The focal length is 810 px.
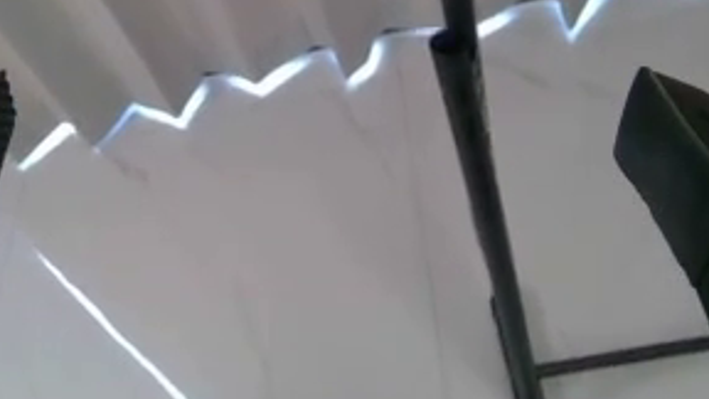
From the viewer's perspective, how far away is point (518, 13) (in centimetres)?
152.4

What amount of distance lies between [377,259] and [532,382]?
0.414 meters

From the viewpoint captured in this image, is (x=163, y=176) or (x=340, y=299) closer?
(x=340, y=299)

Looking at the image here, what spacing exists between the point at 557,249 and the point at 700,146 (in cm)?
110.4

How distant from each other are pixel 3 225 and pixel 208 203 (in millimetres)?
420

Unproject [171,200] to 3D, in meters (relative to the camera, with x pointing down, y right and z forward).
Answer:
(0.002, -0.344, 1.483)

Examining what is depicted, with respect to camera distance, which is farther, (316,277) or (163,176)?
(163,176)

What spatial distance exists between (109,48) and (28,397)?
0.634 m

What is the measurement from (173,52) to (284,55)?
216 millimetres

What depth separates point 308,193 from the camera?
1431mm

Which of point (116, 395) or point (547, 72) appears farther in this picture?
point (547, 72)

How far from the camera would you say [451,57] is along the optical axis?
0.533 meters

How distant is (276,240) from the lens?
4.559 feet

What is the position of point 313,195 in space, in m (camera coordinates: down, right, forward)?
(-0.008, -0.074, 1.425)

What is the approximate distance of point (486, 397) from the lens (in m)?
1.180

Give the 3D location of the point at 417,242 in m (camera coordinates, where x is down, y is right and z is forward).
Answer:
(0.067, 0.098, 1.335)

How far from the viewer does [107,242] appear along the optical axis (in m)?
1.462

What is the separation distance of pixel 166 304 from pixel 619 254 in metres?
0.725

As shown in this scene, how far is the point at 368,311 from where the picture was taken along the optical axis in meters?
1.285

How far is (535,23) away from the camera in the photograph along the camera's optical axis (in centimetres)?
151.2

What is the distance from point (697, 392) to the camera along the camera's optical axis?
112.5 centimetres
